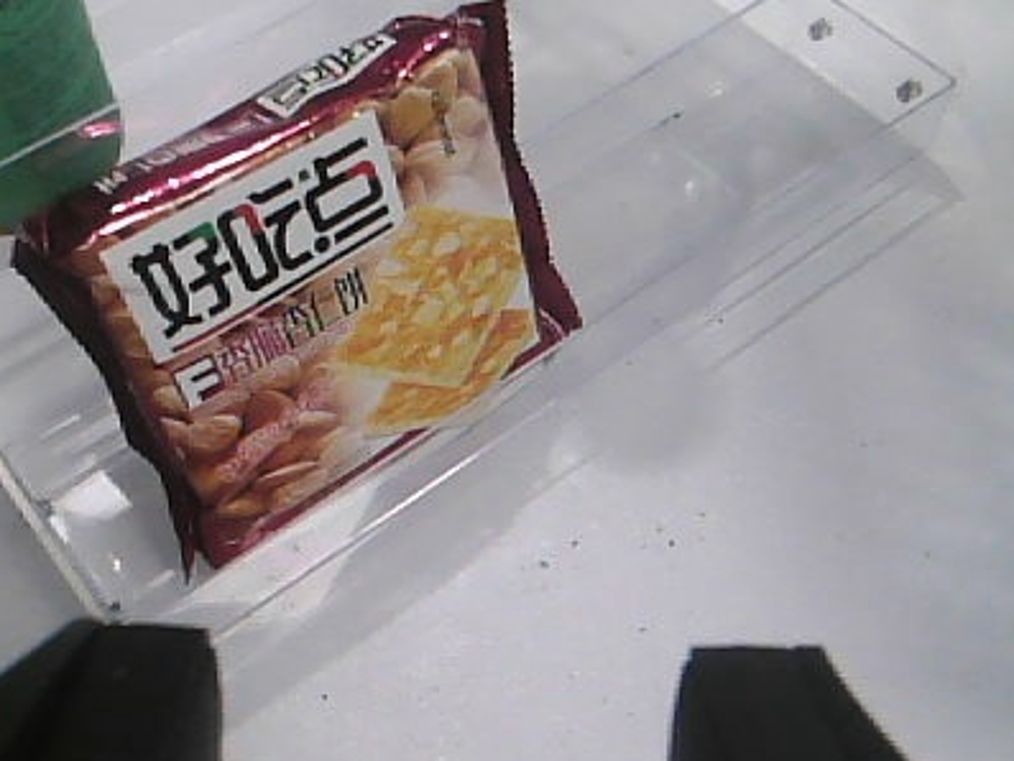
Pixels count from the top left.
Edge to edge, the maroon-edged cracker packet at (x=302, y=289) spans 13.5 cm.
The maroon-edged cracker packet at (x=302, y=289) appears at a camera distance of 33.4 cm.
